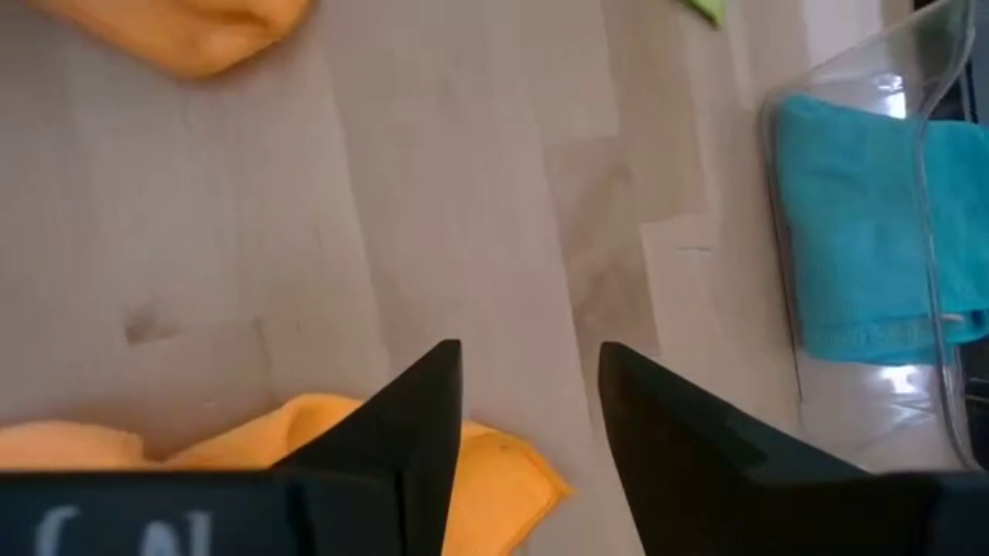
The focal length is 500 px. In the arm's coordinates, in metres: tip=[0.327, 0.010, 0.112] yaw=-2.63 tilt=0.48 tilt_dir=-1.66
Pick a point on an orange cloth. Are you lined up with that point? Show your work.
Orange cloth: pixel (510, 487)
Spot straight below the gripper: (439, 328)
Offset right in the picture ≈ 0.034 m
Offset up in the picture ≈ -0.075 m
Picture right, in the arm's axes = (cos(yaw), sin(yaw)) = (cos(-2.63), sin(-2.63)) = (-0.872, -0.490)
Picture up, in the arm's axes = (-sin(yaw), cos(yaw)) = (0.490, -0.872)
Move = offset right × picture right + offset up × picture up = 0.034 × (-0.872, -0.490) + (-0.075) × (0.490, -0.872) = (-0.066, 0.049) m
New position = tip + move = (0.327, 0.010) + (-0.066, 0.049) = (0.261, 0.059) m
Length of the move = √((-0.066)² + 0.049²) = 0.082 m
Lined up (within 0.02 m)? 0.082 ≥ 0.02, so no
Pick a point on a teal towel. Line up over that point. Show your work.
Teal towel: pixel (846, 149)
Spot straight below the gripper: (439, 328)
Offset right in the picture ≈ 0.225 m
Offset up in the picture ≈ 0.098 m
Picture right, in the arm's axes = (cos(yaw), sin(yaw)) = (cos(-2.63), sin(-2.63)) = (-0.872, -0.490)
Picture up, in the arm's axes = (-sin(yaw), cos(yaw)) = (0.490, -0.872)
Move = offset right × picture right + offset up × picture up = 0.225 × (-0.872, -0.490) + 0.098 × (0.490, -0.872) = (-0.148, -0.196) m
New position = tip + move = (0.327, 0.010) + (-0.148, -0.196) = (0.179, -0.186) m
Length of the move = √((-0.148)² + (-0.196)²) = 0.246 m
Lined up before moving (within 0.02 m)? 0.246 ≥ 0.02, so no
